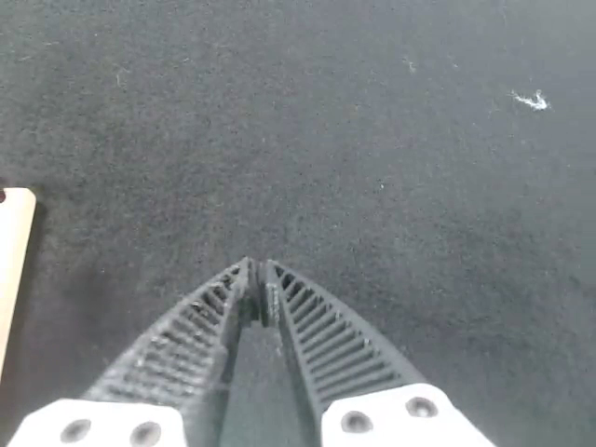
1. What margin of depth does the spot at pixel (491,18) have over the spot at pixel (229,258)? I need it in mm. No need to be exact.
Approx. 86 millimetres.
